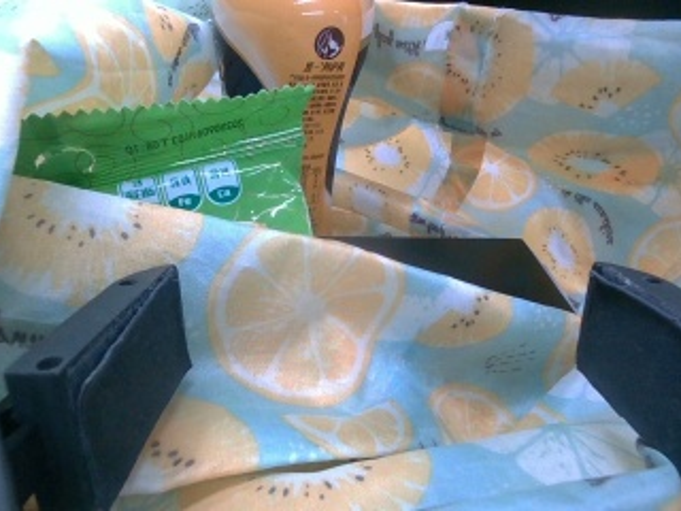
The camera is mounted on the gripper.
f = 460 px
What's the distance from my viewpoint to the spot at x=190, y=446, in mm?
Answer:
Approx. 90 mm
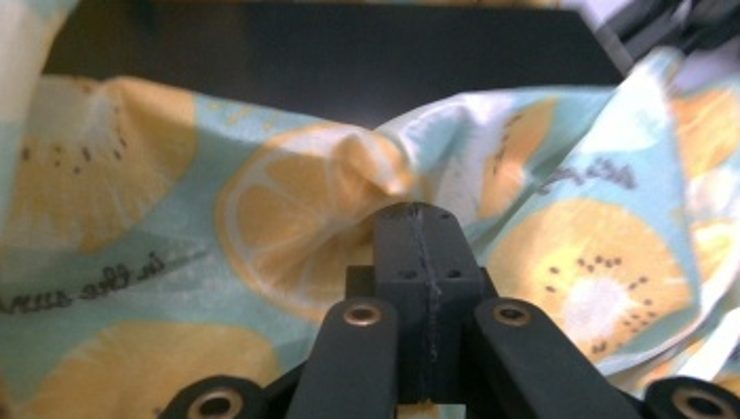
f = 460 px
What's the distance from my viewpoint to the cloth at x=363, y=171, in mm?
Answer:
Approx. 104 mm
